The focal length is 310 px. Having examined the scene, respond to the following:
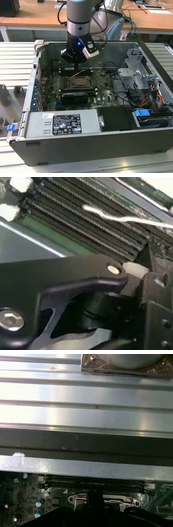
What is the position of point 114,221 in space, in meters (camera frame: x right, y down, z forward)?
(0.017, -0.026, 0.192)

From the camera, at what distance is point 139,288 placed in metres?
0.116

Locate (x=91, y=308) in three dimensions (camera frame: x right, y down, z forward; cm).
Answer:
(0.2, 1.6, 10.6)

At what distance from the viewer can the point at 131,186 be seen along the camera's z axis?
178mm

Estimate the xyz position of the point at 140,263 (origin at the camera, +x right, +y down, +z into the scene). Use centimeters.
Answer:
(2.6, 0.0, 14.7)

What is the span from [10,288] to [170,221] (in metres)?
0.130

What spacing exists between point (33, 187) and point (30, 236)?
0.120 ft

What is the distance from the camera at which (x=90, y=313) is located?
0.106m

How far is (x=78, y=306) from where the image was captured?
0.107 metres

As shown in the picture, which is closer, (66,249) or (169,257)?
(169,257)

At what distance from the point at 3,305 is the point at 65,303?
0.082 feet

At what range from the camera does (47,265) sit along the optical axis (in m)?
0.097

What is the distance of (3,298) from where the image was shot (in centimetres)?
7.8

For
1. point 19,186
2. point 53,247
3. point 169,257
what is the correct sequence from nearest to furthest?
point 169,257 < point 19,186 < point 53,247

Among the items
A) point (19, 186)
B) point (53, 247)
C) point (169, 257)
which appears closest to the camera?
point (169, 257)

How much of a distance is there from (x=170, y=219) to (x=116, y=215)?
0.033m

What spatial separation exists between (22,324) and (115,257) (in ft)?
0.452

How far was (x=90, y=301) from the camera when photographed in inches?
4.16

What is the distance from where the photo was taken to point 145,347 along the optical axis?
3.00 inches

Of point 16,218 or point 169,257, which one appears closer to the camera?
point 169,257

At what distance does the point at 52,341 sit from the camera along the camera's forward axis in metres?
0.100

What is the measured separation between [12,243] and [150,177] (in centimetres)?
9.0
